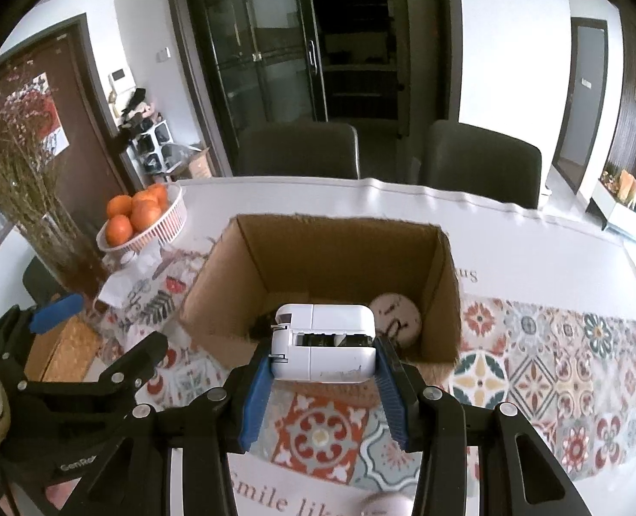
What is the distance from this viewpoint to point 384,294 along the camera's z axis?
1.100ft

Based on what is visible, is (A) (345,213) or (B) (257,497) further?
(A) (345,213)

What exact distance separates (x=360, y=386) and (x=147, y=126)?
197.3cm

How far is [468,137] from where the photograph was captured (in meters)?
0.61

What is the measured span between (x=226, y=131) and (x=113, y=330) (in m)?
1.65

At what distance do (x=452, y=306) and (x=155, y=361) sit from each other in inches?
8.37

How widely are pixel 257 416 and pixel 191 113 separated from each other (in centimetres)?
192.4

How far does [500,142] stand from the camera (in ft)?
1.88

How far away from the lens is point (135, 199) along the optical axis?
487mm

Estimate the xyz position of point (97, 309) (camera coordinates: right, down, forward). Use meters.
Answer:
(-0.457, 0.095, 0.399)

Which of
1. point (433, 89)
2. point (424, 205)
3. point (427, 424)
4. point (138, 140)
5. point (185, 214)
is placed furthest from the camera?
point (138, 140)

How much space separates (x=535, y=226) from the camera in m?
0.44

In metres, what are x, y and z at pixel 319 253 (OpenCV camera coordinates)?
(0.002, -0.005, 0.310)

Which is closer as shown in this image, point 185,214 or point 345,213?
point 345,213

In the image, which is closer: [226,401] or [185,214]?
[226,401]

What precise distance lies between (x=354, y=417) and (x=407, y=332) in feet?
0.39

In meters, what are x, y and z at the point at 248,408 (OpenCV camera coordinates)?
(-0.021, 0.045, 0.069)

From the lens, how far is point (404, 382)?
76 millimetres

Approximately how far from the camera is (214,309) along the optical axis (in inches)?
10.29

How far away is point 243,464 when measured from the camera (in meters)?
0.23

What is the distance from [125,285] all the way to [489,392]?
547 mm

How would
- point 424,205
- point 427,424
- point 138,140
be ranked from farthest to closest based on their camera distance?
point 138,140 > point 424,205 > point 427,424

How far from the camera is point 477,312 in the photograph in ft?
1.09
